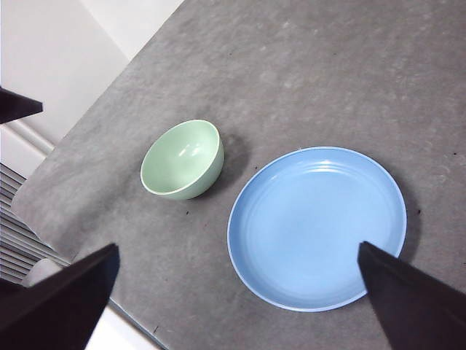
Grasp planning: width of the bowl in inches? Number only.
5.2

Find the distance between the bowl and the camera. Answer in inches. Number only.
21.7

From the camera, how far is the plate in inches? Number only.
15.0

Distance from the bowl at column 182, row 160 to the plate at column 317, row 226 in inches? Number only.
10.4

